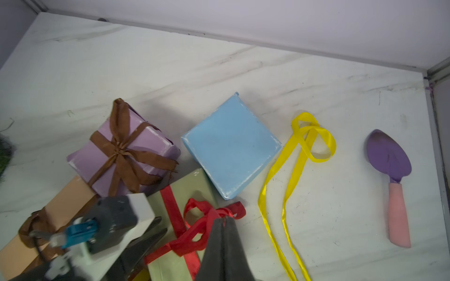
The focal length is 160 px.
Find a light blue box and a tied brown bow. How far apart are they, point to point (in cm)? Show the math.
Light blue box: pixel (231, 146), depth ≈ 27.6 cm
Tied brown bow: pixel (119, 148), depth ≈ 27.4 cm
Gap across the image ≈ 19.4 cm
Depth gap = 27.6 - 27.4 = 0.2 cm
Distance = √(gap across the image² + depth gap²) = √(19.4² + 0.2²) = 19.4 cm
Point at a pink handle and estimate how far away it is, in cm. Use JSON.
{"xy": [399, 215], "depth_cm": 28.5}
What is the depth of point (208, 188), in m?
0.27
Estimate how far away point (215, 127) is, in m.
0.29
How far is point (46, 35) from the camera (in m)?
0.47
